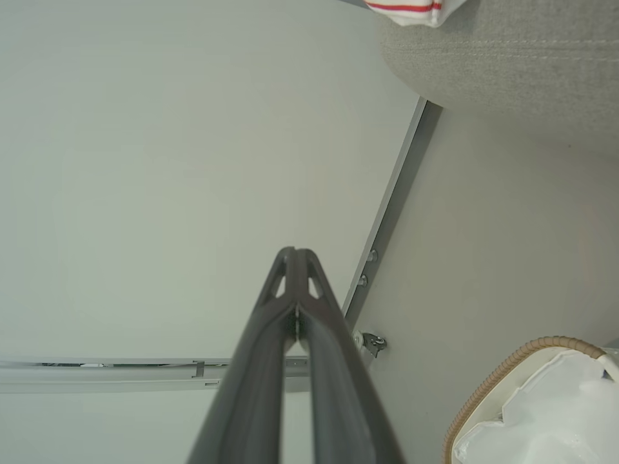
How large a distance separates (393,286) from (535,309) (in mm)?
411

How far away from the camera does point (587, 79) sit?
17.7 centimetres

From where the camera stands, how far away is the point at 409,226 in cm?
86.6

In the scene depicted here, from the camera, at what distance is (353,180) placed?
2.614ft

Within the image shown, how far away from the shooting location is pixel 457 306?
26.56 inches

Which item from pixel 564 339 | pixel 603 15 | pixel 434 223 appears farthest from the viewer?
pixel 434 223

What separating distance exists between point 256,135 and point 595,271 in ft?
2.026

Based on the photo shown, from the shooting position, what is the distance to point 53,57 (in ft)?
1.724

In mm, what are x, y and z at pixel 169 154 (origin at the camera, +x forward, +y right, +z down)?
(660, -294, -164)

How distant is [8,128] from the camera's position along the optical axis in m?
0.547

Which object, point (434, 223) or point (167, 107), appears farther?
point (434, 223)

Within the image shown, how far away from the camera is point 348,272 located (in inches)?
37.17

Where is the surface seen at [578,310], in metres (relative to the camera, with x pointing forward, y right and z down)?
(0.456, 0.381, 0.111)

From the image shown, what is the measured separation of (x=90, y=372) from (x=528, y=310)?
1053 mm

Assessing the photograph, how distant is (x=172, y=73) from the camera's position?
59.8cm

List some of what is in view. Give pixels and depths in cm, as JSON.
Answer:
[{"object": "seat", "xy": [550, 71], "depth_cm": 19.5}, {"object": "basket", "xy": [518, 360], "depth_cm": 37.8}]

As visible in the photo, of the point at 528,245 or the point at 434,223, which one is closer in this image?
the point at 528,245

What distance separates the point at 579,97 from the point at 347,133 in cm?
56.8
